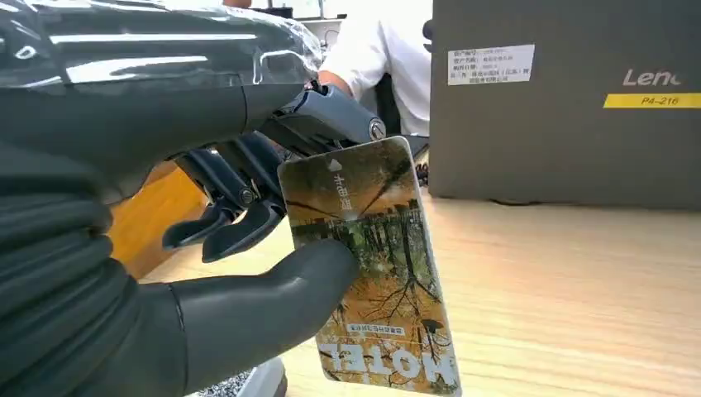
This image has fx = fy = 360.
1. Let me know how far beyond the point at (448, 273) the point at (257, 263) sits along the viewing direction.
1.7 inches.
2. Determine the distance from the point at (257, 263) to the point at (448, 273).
6.8 inches.
